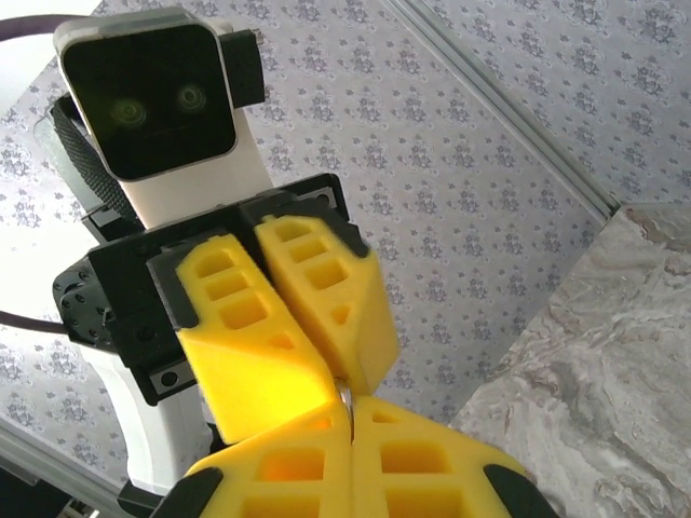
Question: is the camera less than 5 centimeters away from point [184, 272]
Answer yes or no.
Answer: No.

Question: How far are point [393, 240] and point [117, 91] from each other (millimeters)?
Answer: 702 millimeters.

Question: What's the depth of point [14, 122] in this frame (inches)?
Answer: 26.9 inches.

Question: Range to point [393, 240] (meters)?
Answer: 0.808 meters.

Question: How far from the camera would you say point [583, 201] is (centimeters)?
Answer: 85.9 centimeters.

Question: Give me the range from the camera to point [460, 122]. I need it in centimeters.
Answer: 80.5 centimeters.

